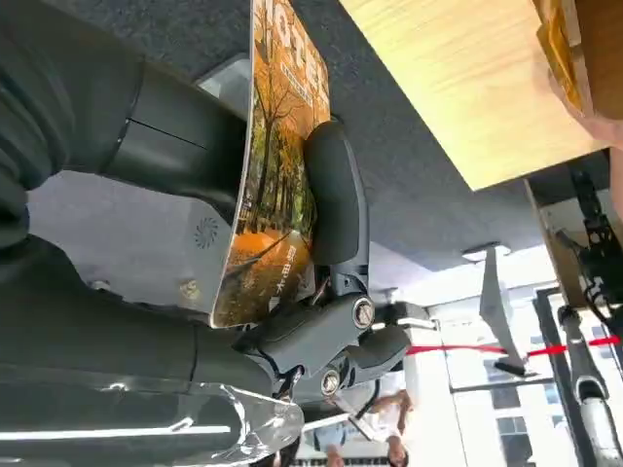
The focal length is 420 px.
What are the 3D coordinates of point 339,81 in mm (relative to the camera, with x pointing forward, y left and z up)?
(1397, -92, 506)

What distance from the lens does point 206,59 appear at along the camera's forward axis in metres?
1.267

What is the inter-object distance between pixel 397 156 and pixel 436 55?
162.3 cm

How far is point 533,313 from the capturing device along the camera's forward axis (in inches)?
195.01

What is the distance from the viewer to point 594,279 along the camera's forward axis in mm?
1580

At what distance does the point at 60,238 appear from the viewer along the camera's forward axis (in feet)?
7.672

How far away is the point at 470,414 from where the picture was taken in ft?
16.937

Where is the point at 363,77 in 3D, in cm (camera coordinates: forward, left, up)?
(138.8, -17.2, 51.7)

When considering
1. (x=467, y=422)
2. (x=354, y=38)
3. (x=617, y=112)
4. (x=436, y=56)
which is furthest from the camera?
(x=467, y=422)

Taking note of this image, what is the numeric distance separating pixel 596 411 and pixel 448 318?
4061 mm

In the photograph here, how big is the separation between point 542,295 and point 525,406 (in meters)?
1.314

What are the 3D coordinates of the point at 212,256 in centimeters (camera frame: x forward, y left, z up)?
(115.0, 26.8, -6.2)

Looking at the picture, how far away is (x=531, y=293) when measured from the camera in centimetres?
501.9

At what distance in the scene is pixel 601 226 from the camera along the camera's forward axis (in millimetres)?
1639

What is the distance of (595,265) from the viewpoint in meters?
1.574

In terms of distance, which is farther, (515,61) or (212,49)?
(212,49)

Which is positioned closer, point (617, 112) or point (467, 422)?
point (617, 112)

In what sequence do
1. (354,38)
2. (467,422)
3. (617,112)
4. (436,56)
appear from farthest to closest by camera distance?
(467,422) → (354,38) → (436,56) → (617,112)

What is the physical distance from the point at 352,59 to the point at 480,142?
3.270 feet

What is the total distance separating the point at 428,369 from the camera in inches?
212.84

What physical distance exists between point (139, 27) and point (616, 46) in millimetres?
1236

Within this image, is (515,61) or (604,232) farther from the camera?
(604,232)

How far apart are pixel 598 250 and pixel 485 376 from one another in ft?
13.439
